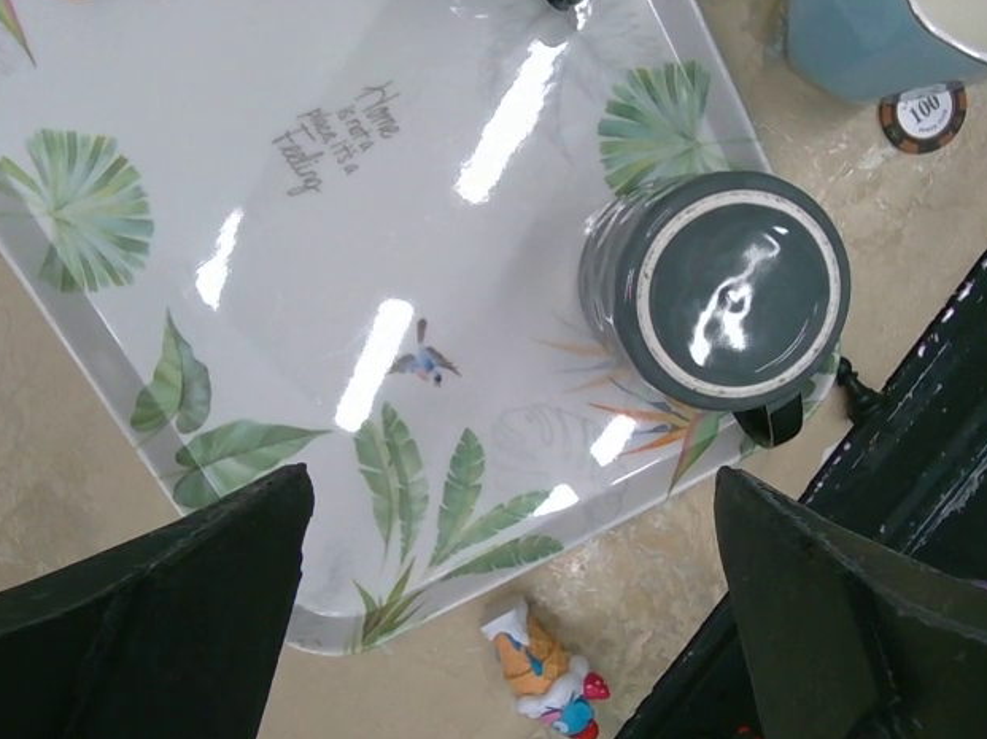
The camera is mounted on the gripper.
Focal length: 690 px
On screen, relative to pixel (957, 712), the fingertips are higher.
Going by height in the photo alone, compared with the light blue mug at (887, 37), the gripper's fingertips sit lower.
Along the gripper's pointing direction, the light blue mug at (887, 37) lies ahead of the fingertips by 143 millimetres.
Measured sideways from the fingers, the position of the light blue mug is 117 millimetres right.
